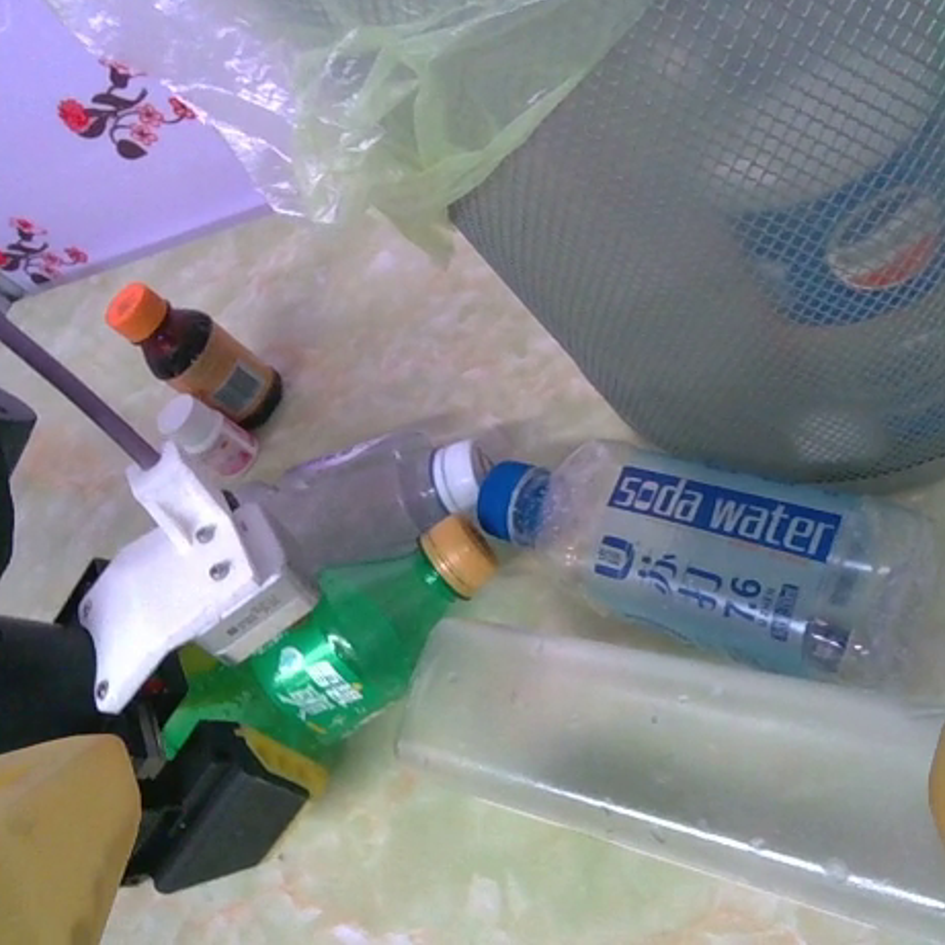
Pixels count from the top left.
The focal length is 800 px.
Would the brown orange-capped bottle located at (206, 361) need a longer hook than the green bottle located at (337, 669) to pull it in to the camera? yes
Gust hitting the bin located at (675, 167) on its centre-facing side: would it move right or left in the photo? right
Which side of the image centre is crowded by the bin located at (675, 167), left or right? right
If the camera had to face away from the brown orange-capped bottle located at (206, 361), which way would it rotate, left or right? right
